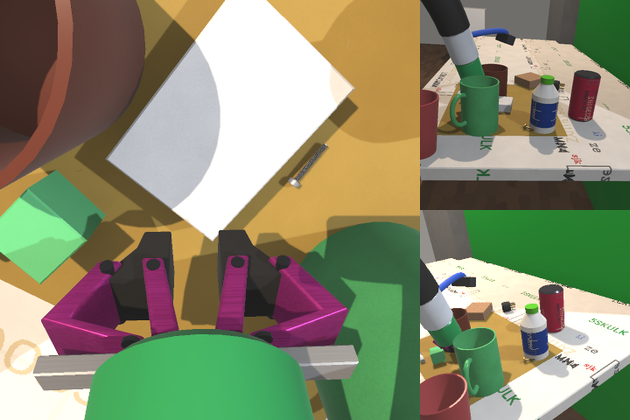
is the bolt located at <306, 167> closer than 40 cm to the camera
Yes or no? yes
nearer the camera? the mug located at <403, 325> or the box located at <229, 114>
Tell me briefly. The mug is in front.
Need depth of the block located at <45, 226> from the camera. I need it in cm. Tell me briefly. The depth is 15 cm.
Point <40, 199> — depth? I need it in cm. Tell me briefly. I'd say 15 cm.
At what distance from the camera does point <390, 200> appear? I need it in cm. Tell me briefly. I'd estimate 18 cm.
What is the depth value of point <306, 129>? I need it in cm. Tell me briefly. The depth is 15 cm.
